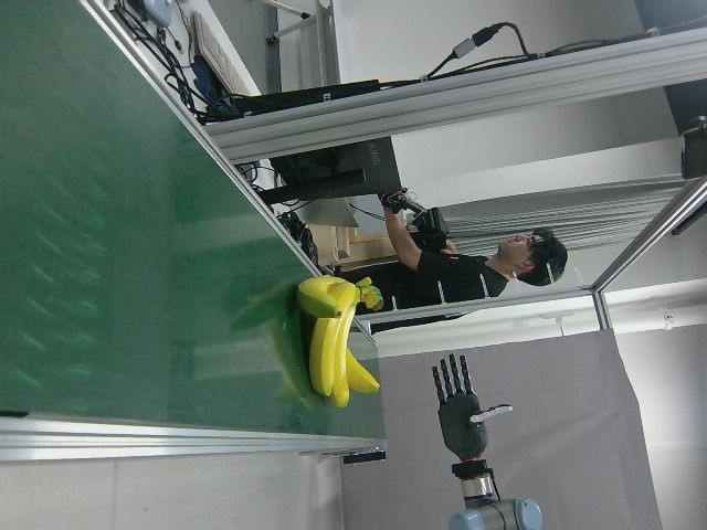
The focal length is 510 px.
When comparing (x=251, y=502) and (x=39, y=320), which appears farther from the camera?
(x=251, y=502)

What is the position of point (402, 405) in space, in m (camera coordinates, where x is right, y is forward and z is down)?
(0.159, 1.701, 0.470)

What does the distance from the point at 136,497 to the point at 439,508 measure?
1.195 m

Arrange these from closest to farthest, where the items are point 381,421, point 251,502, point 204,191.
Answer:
point 204,191 < point 251,502 < point 381,421

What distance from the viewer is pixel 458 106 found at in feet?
2.163

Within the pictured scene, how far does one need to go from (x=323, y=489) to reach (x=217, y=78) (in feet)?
3.762

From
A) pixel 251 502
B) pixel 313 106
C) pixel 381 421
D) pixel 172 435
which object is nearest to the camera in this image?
pixel 172 435

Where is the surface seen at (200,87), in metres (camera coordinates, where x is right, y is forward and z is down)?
(-0.357, 1.177, -0.410)

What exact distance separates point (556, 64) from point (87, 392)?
0.614m

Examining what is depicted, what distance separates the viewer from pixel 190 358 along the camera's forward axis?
0.389 metres

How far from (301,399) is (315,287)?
0.159 m

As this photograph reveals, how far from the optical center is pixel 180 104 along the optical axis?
439 millimetres

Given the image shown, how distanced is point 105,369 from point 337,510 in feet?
4.850

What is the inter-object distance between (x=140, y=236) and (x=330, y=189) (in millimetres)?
965

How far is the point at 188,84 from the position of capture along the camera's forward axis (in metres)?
1.110

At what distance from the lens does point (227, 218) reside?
0.507 metres

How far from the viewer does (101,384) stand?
0.284m

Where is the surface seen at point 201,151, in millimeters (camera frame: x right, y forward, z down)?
(-141, 470, -104)

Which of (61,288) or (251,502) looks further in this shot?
(251,502)

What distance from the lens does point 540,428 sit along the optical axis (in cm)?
157.0

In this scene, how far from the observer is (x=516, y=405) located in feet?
5.283

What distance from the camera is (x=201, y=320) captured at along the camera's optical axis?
1.369ft

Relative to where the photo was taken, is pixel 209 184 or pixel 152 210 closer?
pixel 152 210
